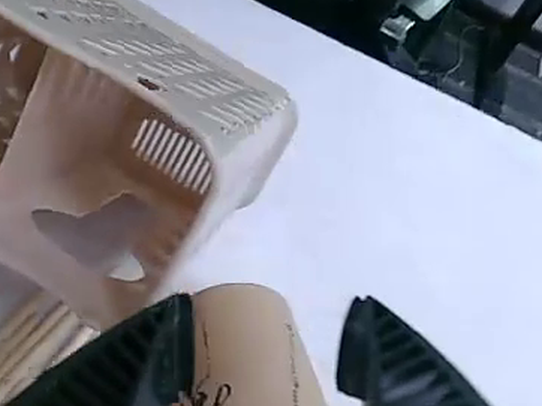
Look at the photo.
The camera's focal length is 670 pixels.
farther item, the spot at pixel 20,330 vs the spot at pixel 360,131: the spot at pixel 360,131
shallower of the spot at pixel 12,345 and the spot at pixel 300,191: the spot at pixel 12,345
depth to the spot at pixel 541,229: 0.405 m
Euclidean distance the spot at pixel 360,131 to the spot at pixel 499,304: 0.126 m
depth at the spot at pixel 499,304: 0.363 m
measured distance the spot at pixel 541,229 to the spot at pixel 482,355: 0.102 m
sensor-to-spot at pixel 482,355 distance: 0.342 m
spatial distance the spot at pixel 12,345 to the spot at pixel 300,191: 0.169 m
